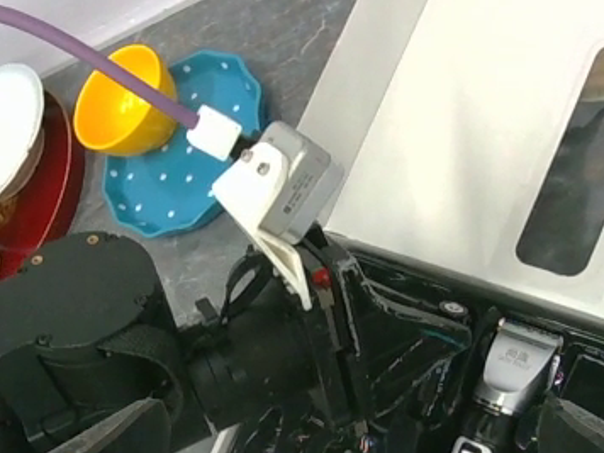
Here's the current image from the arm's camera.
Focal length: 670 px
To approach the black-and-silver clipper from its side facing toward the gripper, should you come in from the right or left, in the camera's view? left
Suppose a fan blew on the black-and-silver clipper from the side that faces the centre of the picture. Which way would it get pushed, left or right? right
